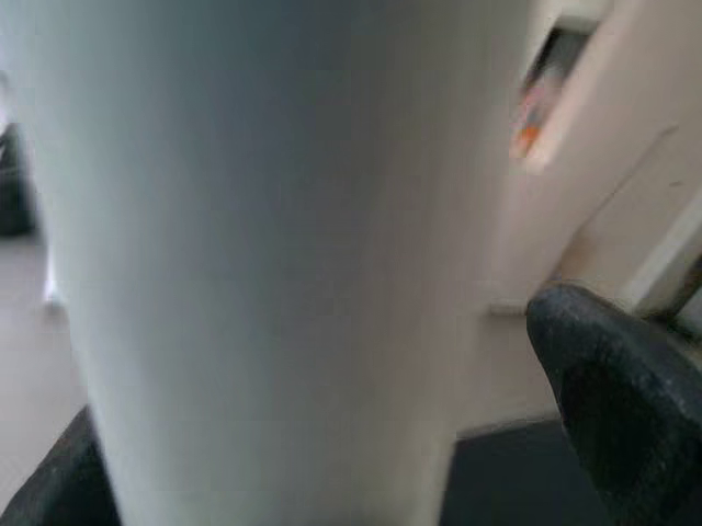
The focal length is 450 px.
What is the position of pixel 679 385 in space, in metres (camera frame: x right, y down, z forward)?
(0.045, 0.017, 0.060)

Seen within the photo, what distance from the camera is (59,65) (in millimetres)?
36

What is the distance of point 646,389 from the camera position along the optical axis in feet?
0.20

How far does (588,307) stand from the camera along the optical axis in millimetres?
79

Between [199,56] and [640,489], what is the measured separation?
79mm

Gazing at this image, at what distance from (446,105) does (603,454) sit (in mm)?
62

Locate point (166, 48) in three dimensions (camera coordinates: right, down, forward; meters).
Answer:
(-0.016, -0.018, 0.037)

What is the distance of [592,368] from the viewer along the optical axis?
0.07 meters

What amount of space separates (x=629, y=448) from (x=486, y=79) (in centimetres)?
5.8

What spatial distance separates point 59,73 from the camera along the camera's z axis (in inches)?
1.41

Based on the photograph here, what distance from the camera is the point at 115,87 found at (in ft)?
0.12

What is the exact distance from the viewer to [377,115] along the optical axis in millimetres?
44

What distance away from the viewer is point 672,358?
64 mm

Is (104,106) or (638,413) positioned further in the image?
(638,413)

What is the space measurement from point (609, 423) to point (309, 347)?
0.164ft

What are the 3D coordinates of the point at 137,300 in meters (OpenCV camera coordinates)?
(-0.024, 0.005, 0.049)

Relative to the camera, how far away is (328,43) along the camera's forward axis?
1.60 inches

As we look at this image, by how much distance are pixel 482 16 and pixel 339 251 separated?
27mm

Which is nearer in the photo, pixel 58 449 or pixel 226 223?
pixel 226 223
